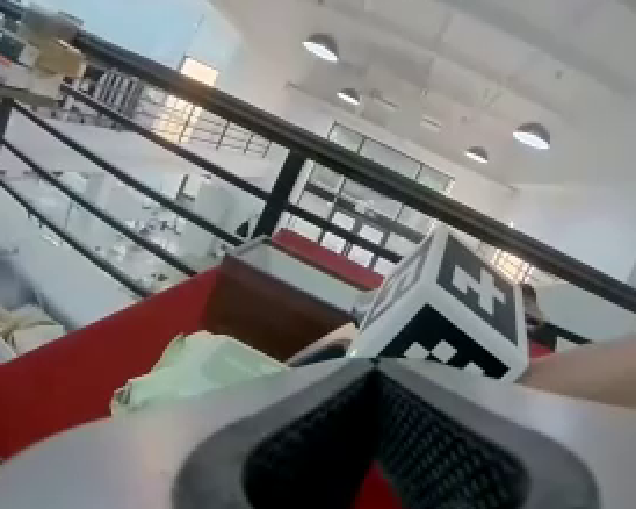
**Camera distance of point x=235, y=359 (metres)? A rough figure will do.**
It's 0.26 metres away.

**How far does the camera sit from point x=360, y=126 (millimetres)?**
Depth: 7033 millimetres.

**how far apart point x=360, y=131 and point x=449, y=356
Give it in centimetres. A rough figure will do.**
Around 742 centimetres.

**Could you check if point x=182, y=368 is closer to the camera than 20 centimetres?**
nope

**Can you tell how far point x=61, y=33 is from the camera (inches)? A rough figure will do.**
Somewhere near 41 inches.

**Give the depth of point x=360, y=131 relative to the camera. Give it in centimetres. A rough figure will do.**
Depth: 704 centimetres.

